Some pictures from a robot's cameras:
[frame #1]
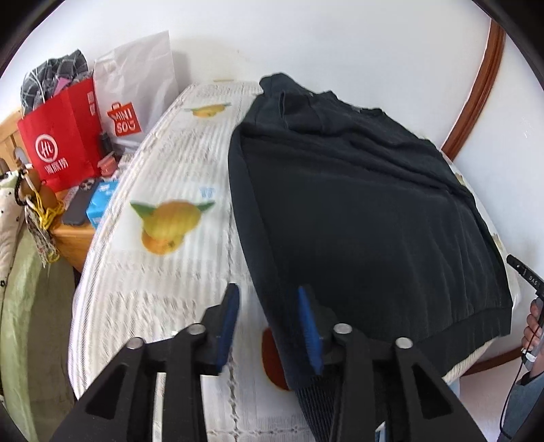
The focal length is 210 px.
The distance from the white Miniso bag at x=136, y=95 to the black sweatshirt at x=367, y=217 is 525 millimeters.
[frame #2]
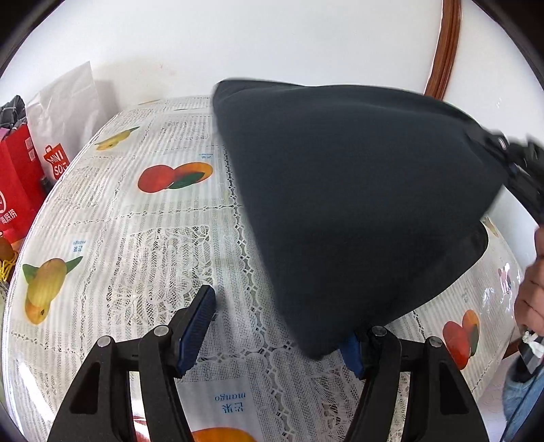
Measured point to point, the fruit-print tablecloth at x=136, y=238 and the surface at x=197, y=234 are 55 millimeters apart.
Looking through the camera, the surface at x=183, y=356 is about 66 millimeters away.
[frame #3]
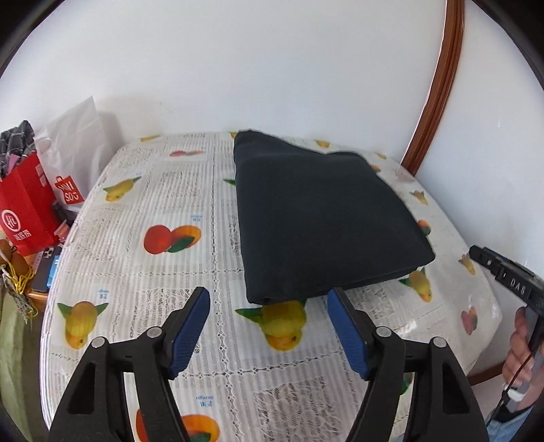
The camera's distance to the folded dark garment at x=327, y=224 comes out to 268 millimeters.
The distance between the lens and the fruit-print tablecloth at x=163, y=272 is 245 millimeters.
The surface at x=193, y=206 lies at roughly 332 millimeters from the camera.
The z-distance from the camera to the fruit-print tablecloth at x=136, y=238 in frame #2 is 150 millimeters.
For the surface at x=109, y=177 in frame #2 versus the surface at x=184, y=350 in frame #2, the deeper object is the surface at x=109, y=177 in frame #2.
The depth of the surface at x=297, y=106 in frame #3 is 502 millimeters.
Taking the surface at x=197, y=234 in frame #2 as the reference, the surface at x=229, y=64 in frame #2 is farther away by 225 millimeters.
